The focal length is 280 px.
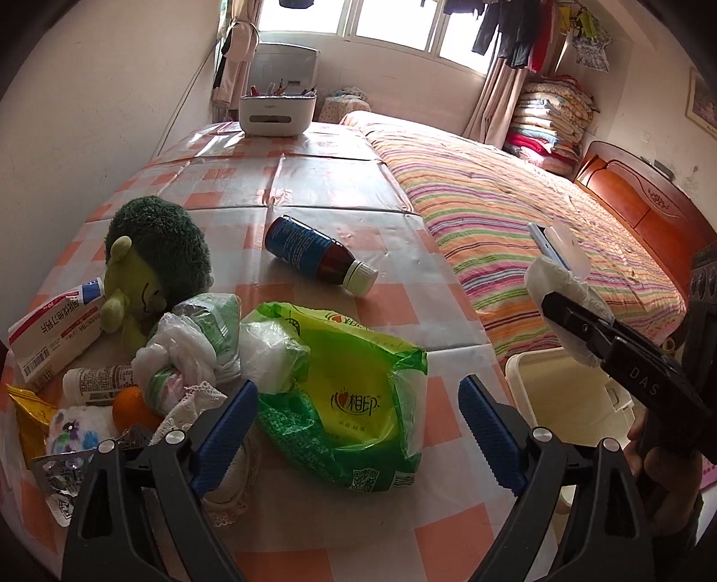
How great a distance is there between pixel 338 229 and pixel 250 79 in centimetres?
191.9

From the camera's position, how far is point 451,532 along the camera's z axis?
0.128m

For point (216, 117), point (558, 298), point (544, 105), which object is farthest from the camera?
point (544, 105)

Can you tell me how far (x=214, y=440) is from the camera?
0.071 metres

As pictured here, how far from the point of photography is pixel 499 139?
2.048m

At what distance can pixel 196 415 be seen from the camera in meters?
0.112

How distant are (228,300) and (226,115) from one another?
1.794 metres

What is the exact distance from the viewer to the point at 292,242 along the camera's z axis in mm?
248

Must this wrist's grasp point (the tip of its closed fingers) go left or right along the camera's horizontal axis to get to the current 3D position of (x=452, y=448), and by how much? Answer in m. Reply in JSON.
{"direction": "right", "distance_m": 0.069}

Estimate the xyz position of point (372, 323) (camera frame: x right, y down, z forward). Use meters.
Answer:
(0.012, 0.017, 0.242)

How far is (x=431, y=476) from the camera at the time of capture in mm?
157

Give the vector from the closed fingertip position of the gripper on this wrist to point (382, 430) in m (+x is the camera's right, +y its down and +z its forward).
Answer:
(0.013, 0.035, 0.010)

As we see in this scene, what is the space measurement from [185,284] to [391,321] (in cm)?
17.9

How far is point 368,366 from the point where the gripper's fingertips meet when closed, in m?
0.032

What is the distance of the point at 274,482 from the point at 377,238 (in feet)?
0.947

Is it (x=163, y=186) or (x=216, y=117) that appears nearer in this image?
(x=163, y=186)

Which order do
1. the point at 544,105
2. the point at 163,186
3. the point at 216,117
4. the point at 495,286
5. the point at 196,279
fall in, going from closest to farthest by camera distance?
the point at 196,279 → the point at 495,286 → the point at 163,186 → the point at 216,117 → the point at 544,105

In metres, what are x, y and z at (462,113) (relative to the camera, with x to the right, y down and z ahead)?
(1.051, -1.925, 2.138)

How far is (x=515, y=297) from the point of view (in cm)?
31.8

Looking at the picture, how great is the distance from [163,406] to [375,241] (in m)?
0.287

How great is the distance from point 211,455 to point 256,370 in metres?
0.080

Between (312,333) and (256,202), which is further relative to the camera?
(256,202)

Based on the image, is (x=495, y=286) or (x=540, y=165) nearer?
(x=495, y=286)

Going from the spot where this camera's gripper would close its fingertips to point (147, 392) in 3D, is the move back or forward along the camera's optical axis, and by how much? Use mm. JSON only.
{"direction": "back", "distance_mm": 22}

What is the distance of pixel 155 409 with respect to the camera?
109 millimetres

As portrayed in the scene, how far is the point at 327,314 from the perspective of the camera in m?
0.176

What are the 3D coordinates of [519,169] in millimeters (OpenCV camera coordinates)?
(744, -621, 1001)
